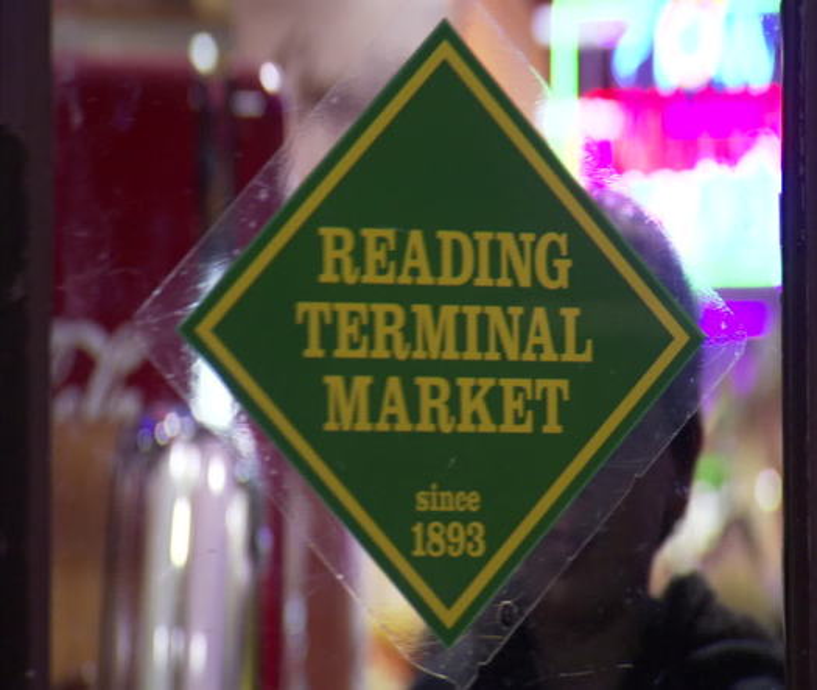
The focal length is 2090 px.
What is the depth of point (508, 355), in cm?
67.3
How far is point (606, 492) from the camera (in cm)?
68.0
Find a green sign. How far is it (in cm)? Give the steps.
Position in the image: (444, 335)
Opposite edges: (430, 36), (462, 630)
Size in the image = sqrt((462 - 430)^2 + (630 - 36)^2) = 595 px
Real size: about 19.0 cm
Distance = focal length * real size / size in the image = 2090 * 19.0 / 595 = 66.7 cm
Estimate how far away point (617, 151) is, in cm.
68.5
